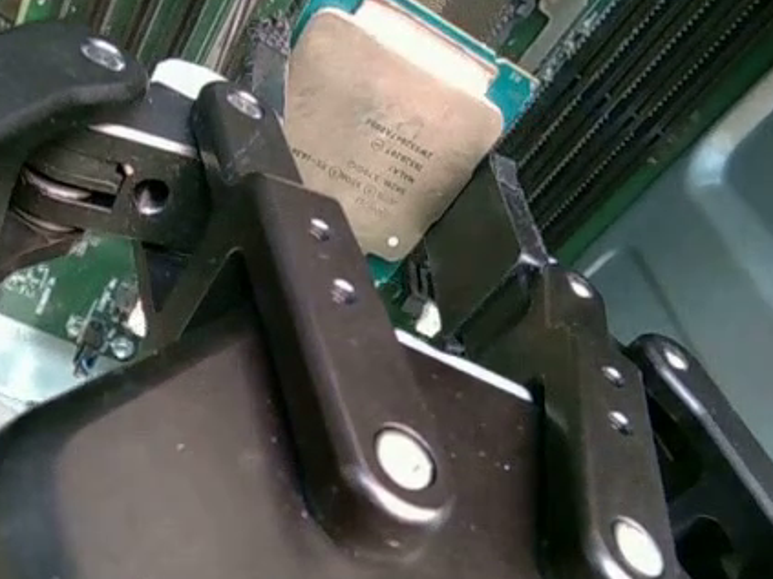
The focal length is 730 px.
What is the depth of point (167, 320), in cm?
9.8
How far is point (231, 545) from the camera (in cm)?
5.6
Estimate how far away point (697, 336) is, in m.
0.180
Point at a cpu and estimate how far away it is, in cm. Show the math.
Pixel: (399, 125)
Edge pixels: (289, 60), (471, 176)
Apparent size = sqrt((471 - 289)^2 + (176 - 60)^2) = 216 px
Real size: about 4.0 cm
Depth = focal length * real size / apparent size = 730 * 4.0 / 216 = 13.5 cm
